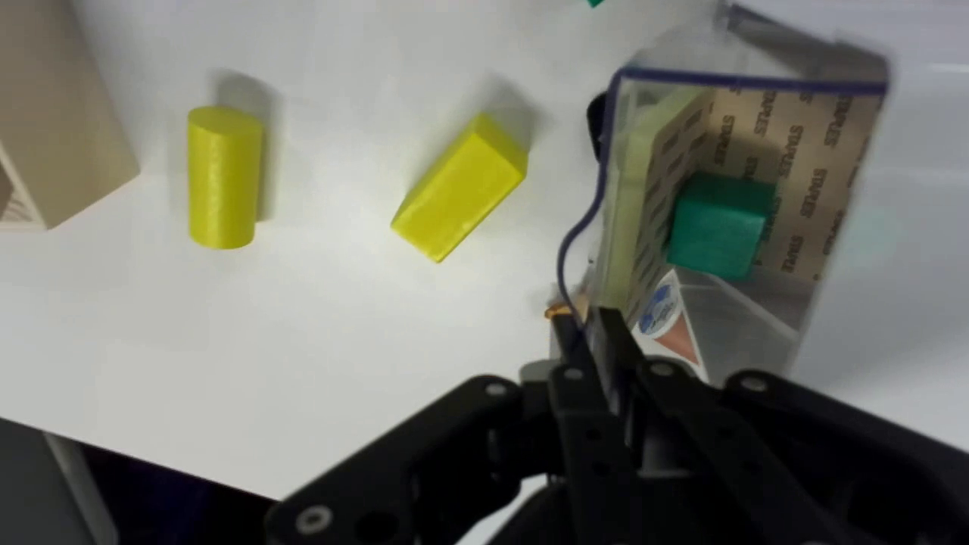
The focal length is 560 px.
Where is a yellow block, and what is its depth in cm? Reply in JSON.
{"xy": [459, 188], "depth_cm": 23.9}
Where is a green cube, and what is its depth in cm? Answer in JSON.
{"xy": [720, 224], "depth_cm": 20.8}
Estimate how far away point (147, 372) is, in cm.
37.0
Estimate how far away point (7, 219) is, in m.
0.23
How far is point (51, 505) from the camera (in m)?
0.78
